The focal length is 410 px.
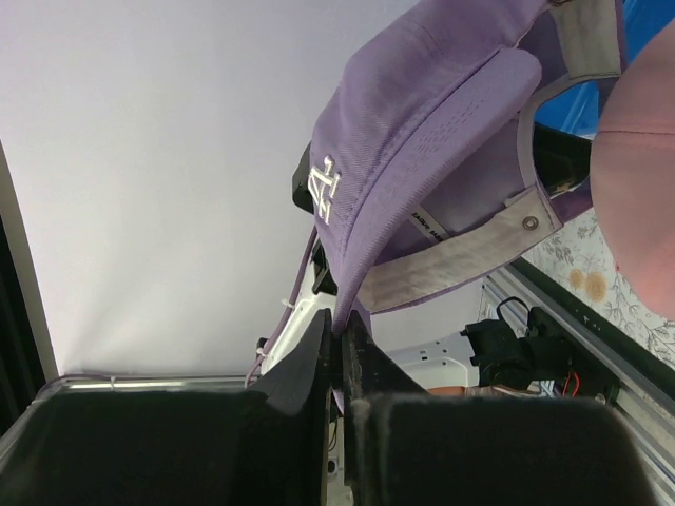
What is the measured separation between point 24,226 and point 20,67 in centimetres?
28.9

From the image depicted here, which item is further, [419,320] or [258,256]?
[419,320]

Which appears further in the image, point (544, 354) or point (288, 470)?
point (544, 354)

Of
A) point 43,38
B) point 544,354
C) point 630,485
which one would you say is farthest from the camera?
point 43,38

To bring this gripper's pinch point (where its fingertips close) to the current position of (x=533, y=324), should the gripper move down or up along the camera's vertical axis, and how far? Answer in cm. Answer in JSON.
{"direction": "down", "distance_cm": 9.0}

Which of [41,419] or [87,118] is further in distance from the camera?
[87,118]

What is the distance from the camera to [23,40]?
0.67m

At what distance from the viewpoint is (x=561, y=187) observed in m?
0.24

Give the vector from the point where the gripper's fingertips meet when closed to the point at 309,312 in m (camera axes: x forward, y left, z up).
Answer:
(0.295, 0.033, -0.040)

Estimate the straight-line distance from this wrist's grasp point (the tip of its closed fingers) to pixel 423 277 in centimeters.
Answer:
6.3

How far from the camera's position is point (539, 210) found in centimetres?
19.6

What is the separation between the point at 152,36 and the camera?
2.250 feet

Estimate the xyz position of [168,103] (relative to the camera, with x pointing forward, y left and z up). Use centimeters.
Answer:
(72.8, 30.7, 27.4)

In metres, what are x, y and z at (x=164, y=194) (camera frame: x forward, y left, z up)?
(0.790, 0.340, 0.122)

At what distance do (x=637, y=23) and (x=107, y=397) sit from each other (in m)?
0.45

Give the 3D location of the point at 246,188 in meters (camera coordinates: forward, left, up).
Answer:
(0.796, 0.183, 0.134)

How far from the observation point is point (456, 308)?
3.021ft

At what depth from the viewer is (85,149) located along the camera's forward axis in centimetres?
74.7

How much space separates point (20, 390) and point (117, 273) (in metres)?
2.38

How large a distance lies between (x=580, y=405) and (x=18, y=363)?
315.9cm

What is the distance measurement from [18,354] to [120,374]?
208.1 cm

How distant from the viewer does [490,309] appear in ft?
2.82

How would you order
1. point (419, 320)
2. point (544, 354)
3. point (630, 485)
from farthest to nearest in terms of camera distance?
point (419, 320), point (544, 354), point (630, 485)

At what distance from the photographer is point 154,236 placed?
2.688ft

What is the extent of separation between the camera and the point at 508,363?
1.790ft

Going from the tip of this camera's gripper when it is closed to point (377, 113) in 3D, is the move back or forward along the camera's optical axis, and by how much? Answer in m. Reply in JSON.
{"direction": "forward", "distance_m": 0.039}

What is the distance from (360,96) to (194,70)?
0.63 m
